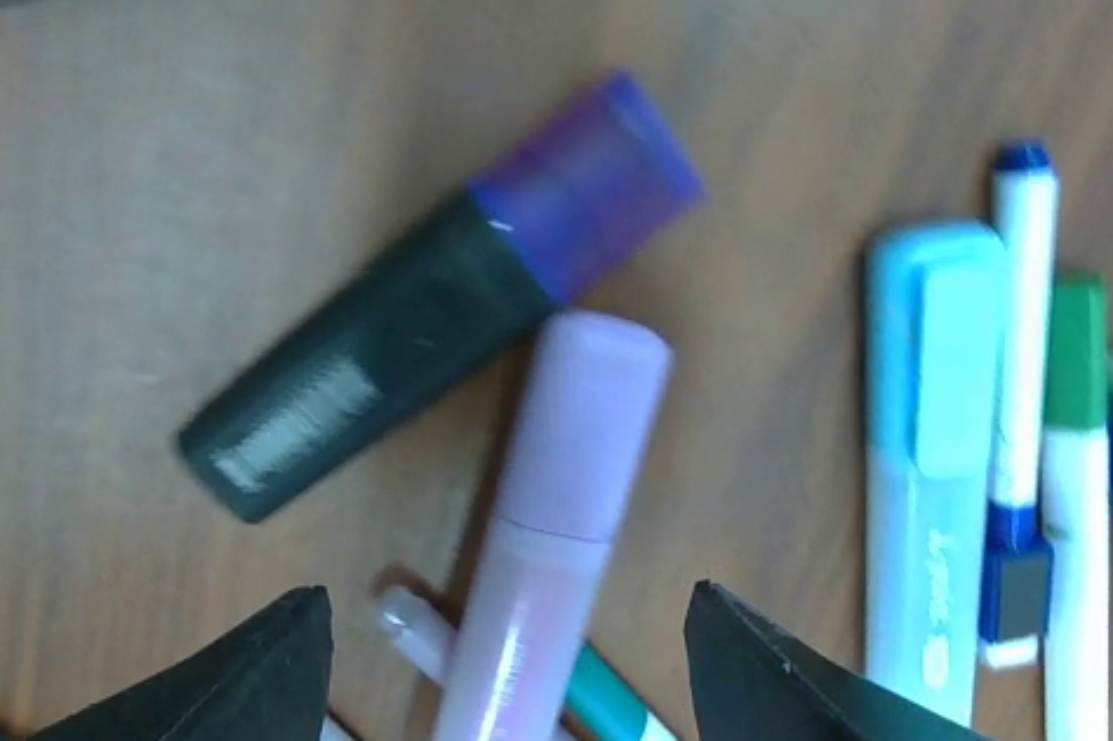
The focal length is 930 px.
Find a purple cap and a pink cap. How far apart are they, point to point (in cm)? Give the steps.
Purple cap: at (591, 161), depth ≈ 15.2 cm
Pink cap: at (591, 419), depth ≈ 16.6 cm
Gap in the image plane ≈ 4.1 cm
Depth gap = 16.6 - 15.2 = 1.4 cm
Straight-line distance = √(gap in the image plane² + depth gap²) = √(4.1² + 1.4²) = 4.3 cm
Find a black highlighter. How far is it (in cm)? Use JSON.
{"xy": [332, 384], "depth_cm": 16.5}
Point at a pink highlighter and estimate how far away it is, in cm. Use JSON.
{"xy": [532, 619], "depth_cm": 17.8}
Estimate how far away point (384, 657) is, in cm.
20.5
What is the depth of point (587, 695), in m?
0.20
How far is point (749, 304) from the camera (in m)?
0.18
